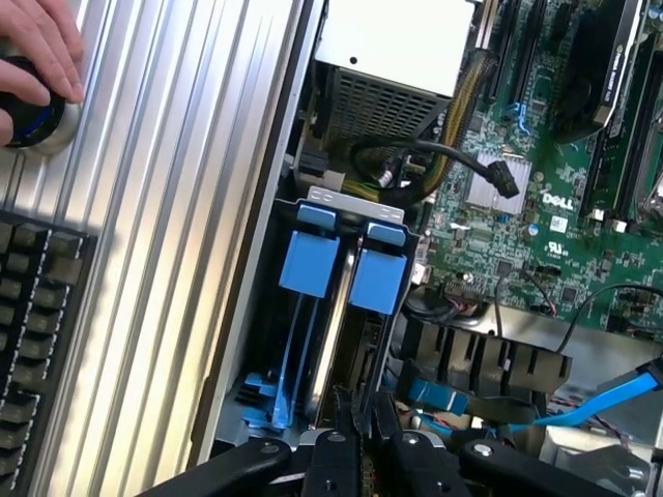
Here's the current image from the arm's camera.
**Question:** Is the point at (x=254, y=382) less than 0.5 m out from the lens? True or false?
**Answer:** true

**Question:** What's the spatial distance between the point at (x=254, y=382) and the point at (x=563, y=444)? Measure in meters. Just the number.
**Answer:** 0.193

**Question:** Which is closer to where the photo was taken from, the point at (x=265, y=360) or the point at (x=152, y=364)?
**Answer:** point at (x=265, y=360)

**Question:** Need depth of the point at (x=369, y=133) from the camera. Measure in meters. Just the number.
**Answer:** 0.247

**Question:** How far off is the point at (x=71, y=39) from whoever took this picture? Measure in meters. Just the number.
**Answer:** 0.302

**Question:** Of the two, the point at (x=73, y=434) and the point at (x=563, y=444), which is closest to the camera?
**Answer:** point at (x=563, y=444)

